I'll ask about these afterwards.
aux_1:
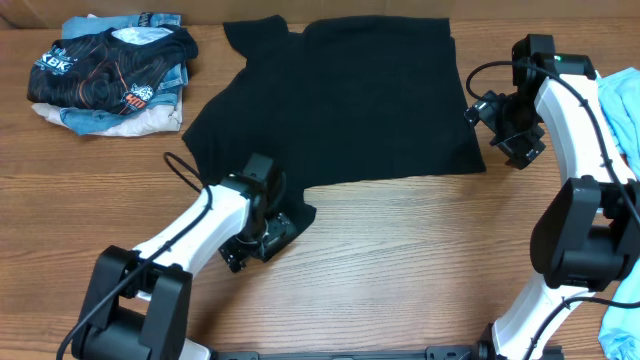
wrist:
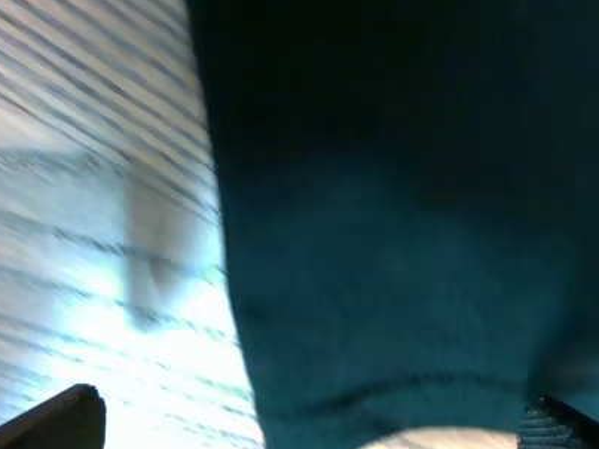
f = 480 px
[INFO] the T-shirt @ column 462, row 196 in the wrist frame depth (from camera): 8.6 centimeters
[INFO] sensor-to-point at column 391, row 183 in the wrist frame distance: 8.5 centimeters
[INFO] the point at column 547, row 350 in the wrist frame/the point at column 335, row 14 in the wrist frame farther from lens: the point at column 547, row 350 in the wrist frame
